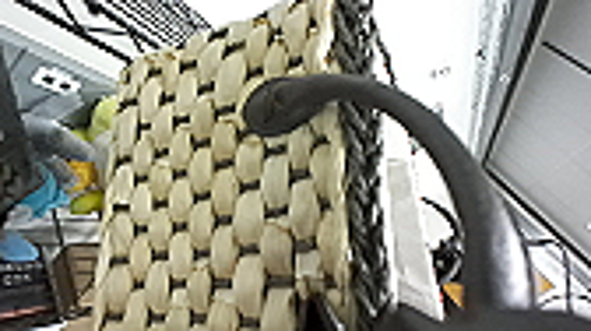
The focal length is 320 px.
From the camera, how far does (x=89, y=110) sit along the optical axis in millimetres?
587

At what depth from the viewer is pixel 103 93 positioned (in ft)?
1.913

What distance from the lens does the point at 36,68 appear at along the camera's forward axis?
1.665 feet

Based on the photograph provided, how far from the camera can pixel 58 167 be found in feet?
1.769

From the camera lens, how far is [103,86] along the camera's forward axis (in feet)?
1.885

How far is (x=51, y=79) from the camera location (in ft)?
1.730

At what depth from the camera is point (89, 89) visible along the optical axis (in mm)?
566

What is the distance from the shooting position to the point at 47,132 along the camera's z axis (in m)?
0.485

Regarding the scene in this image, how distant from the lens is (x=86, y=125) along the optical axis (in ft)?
1.962

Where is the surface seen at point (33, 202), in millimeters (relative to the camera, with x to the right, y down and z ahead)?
(-426, 47, 518)
